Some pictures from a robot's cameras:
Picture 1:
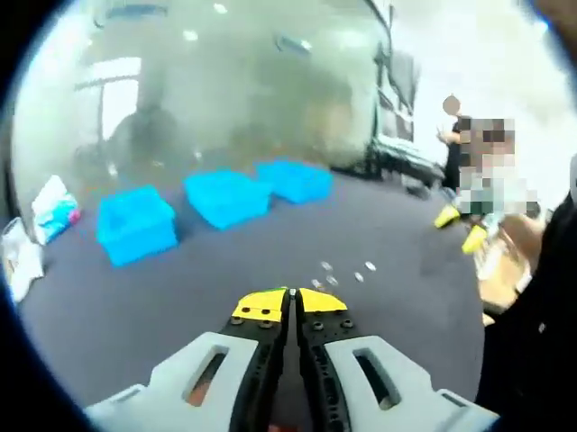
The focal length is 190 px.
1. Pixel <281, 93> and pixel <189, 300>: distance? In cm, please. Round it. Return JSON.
{"value_cm": 71}
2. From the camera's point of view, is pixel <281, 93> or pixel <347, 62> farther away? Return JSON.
{"value": "pixel <347, 62>"}
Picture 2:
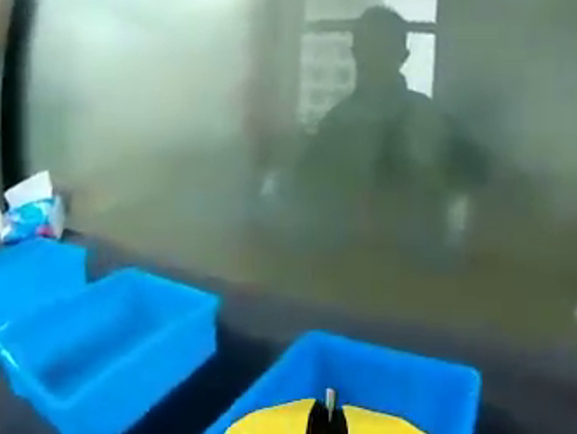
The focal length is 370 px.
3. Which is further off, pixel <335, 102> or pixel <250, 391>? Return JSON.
{"value": "pixel <335, 102>"}
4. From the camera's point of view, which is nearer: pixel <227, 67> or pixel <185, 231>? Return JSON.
{"value": "pixel <227, 67>"}
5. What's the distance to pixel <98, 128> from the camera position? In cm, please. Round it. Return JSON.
{"value_cm": 53}
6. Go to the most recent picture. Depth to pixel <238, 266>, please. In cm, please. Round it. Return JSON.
{"value_cm": 46}
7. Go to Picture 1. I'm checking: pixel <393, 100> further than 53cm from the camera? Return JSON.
{"value": true}
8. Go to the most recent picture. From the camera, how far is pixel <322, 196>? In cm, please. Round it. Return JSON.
{"value_cm": 39}
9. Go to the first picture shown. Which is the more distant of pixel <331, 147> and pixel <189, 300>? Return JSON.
{"value": "pixel <331, 147>"}
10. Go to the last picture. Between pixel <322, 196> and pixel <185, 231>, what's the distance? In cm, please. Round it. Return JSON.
{"value_cm": 20}
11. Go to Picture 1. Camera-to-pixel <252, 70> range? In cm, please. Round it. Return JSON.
{"value_cm": 50}
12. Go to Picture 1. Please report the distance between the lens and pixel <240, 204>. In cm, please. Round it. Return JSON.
{"value_cm": 31}
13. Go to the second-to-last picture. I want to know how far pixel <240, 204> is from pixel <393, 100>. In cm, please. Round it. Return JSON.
{"value_cm": 102}
